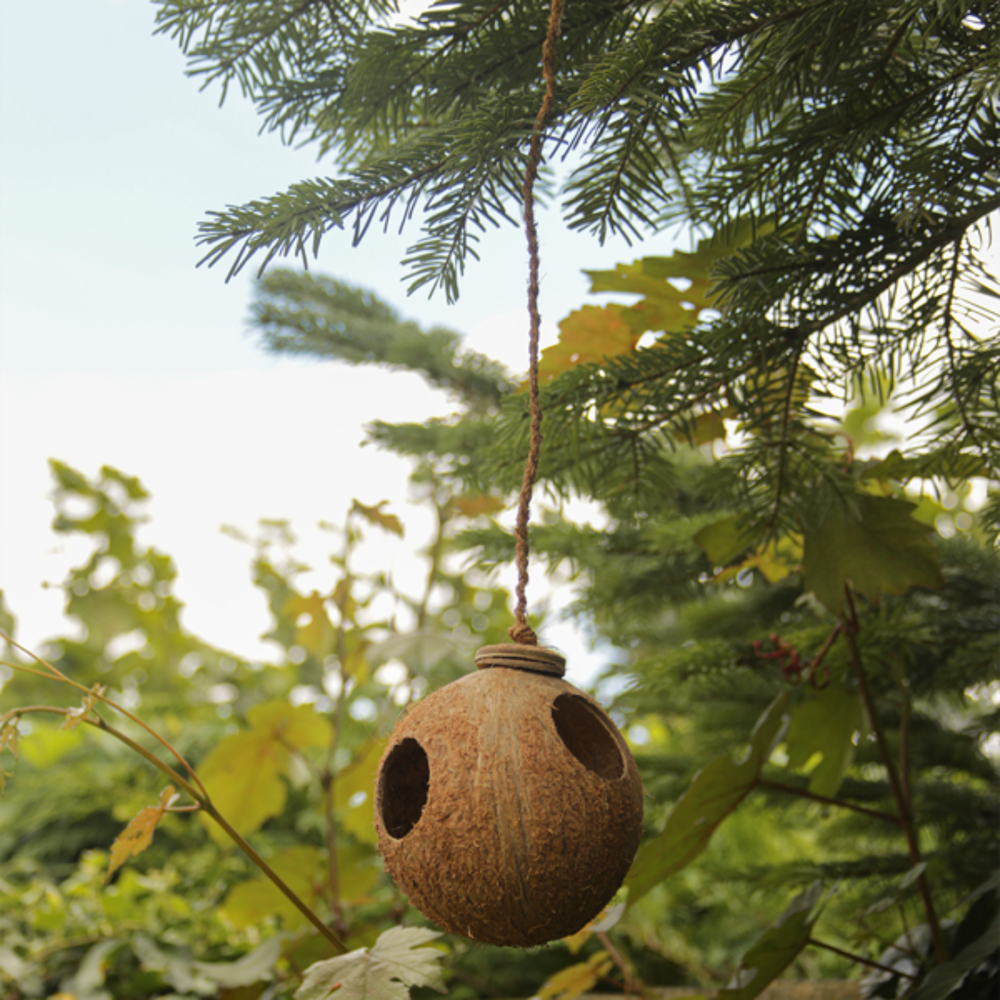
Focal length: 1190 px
**Question:** need width of the coconut shell bird house at pixel (509, 804)
**Answer:** 127 mm

**Question:** How long is the round entrance hole at pixel (404, 787) at its longest point?
**Answer:** 50 mm

**Question:** Judging by the image, how wide do you think the vine stem at pixel (894, 774) is?
**Answer:** 6 mm

**Question:** What is the direct line distance between the vine stem at pixel (894, 774) and the round entrance hole at pixel (404, 787)?
**Answer:** 294 mm

